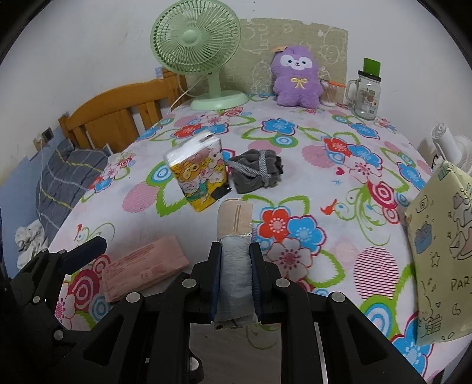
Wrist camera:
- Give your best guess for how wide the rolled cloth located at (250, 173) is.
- about 5.7 cm
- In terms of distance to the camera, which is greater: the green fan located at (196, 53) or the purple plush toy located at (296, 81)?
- the purple plush toy
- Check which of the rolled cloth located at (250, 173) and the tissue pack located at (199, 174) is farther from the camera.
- the rolled cloth
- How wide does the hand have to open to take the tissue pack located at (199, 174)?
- about 4.7 cm
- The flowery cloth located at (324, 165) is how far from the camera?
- about 23.5 cm
